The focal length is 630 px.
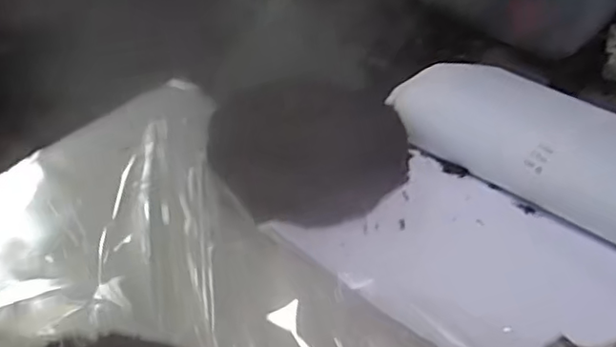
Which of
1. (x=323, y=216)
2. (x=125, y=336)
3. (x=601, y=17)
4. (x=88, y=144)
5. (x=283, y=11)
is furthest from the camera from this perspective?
(x=283, y=11)

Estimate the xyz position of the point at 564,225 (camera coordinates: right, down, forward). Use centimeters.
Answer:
(26.5, 5.4, 65.6)

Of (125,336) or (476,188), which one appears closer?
(125,336)

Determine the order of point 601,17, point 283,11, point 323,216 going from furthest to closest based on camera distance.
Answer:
point 283,11, point 601,17, point 323,216

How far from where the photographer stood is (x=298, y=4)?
99.1 centimetres

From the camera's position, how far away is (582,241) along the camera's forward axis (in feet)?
2.11

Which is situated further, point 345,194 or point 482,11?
point 482,11

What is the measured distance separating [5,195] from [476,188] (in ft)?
1.65

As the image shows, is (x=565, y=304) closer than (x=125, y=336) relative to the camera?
No

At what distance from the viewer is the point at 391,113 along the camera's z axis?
27.27 inches

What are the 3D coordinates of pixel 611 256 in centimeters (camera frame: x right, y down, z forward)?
(30.3, 8.3, 63.1)

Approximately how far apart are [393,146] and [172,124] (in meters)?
0.25

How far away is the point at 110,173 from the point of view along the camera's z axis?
0.69 meters

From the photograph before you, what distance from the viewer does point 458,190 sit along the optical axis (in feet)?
2.24

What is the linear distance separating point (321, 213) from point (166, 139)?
0.20 metres

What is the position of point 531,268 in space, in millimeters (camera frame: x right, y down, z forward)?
(233, 99, 659)

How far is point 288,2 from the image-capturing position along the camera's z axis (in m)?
1.00

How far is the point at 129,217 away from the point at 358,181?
0.23 m

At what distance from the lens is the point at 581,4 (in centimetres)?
82.8

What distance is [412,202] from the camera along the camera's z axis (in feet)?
2.18

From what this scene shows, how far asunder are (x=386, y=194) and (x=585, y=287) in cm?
22.1

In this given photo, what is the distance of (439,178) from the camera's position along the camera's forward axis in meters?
0.70

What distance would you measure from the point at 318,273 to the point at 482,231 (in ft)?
0.63
